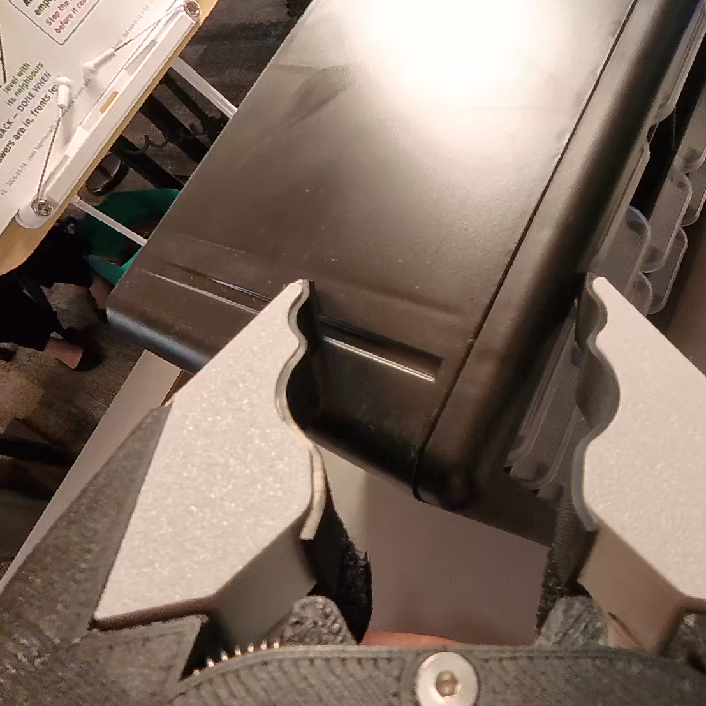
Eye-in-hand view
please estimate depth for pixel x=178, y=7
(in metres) 0.423
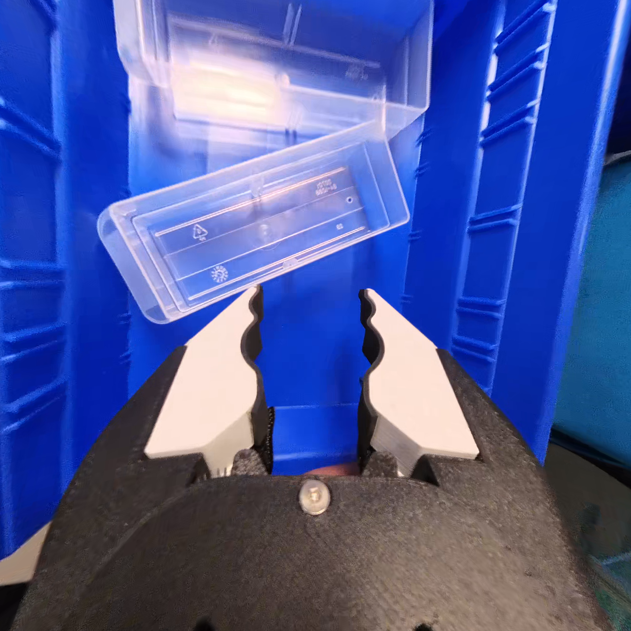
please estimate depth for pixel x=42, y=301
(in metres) 0.098
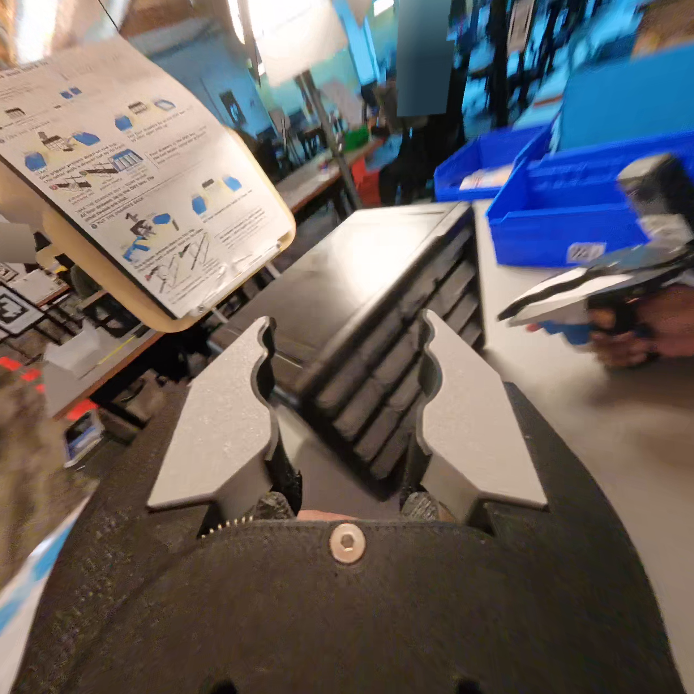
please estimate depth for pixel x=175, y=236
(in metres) 0.477
